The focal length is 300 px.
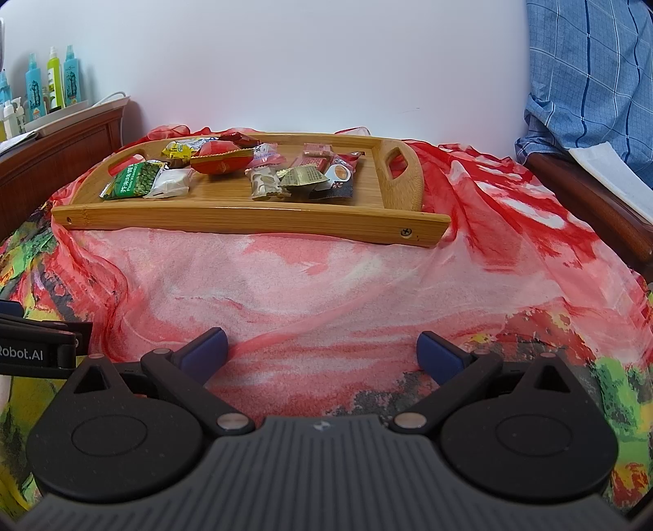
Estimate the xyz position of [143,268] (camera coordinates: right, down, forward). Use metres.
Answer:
(-0.132, 0.005, 0.196)

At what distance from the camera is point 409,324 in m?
0.162

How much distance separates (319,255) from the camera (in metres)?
0.209

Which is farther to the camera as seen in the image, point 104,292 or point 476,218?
point 476,218

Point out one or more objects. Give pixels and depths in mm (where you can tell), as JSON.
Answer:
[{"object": "blue checked cloth", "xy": [588, 82]}, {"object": "green pea packet", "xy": [133, 181], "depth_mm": 270}, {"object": "white packet", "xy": [171, 181], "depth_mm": 261}, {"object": "bamboo tray", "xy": [229, 213], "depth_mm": 214}, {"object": "red packet", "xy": [222, 161], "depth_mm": 282}]

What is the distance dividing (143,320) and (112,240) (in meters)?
0.112

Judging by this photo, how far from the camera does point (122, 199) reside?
0.896 ft

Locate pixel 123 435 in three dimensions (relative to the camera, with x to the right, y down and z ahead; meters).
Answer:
(-0.040, 0.035, 0.044)

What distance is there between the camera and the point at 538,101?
0.448 metres

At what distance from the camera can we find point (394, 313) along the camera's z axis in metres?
0.170

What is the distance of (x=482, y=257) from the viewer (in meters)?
0.212

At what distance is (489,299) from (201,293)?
7.32 inches

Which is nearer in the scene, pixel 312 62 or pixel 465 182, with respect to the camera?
pixel 465 182

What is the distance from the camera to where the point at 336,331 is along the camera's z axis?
160 millimetres

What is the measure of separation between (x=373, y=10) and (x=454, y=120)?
0.994 feet

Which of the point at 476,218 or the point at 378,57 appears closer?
the point at 476,218

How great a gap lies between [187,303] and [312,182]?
0.135 metres

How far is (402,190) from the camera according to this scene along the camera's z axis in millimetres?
248
